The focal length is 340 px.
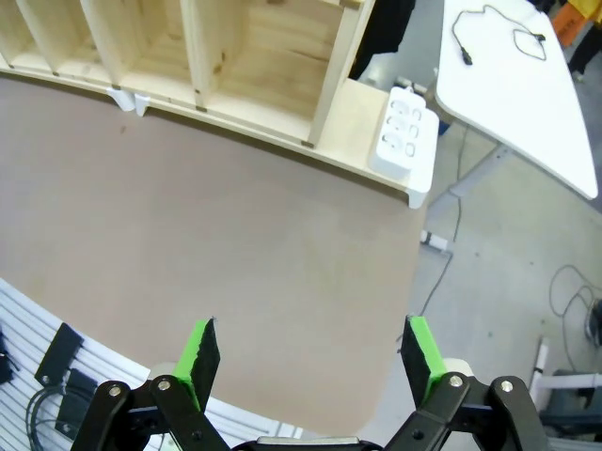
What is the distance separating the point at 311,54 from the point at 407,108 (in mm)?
205

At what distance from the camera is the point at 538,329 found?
5.058 ft

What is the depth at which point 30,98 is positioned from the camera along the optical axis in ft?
1.86

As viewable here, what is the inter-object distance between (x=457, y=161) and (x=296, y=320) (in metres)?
1.68

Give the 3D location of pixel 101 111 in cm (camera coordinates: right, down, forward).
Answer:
(-40.7, -24.7, 57.5)

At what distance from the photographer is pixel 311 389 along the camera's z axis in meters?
0.47

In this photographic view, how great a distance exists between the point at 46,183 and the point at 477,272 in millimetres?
1782

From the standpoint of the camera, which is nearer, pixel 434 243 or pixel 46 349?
pixel 46 349

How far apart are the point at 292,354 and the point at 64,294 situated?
38.4 centimetres

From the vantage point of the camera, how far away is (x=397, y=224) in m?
0.58

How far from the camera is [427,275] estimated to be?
1.54 metres

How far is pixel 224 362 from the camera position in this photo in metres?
0.47

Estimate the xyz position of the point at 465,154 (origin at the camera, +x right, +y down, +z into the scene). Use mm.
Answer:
(974, -469, 1833)

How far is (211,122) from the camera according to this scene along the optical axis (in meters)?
0.55

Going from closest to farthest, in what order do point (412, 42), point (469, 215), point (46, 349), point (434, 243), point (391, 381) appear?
point (46, 349) < point (391, 381) < point (434, 243) < point (469, 215) < point (412, 42)

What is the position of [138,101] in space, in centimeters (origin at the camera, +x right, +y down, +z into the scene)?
(-30.0, -24.3, 54.3)

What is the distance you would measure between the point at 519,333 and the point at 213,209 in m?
1.74

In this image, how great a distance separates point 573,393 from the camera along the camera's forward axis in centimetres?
133.3

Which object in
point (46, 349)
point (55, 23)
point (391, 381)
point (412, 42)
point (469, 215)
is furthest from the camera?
point (412, 42)

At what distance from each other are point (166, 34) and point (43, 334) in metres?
0.67

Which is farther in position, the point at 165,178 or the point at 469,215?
the point at 469,215

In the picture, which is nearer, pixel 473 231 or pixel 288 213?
pixel 288 213

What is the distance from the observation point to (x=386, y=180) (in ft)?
1.81
